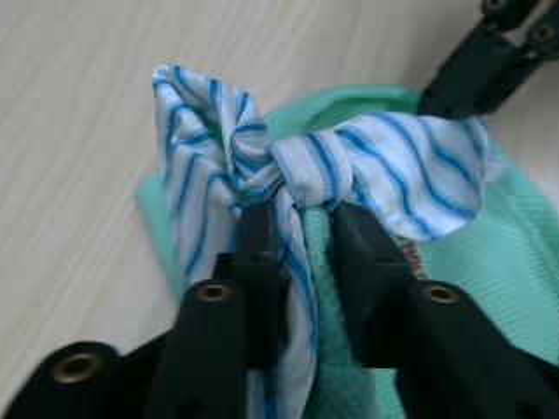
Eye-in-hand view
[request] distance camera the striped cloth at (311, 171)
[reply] It's about 4.1 in away.
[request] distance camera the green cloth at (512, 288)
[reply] It's about 5.7 in away.
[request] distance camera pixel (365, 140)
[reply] It's about 4.9 in away.
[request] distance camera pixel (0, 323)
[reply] It's about 6.9 in away.
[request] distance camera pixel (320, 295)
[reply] It's about 3.7 in away.
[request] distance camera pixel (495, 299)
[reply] It's about 5.7 in away.
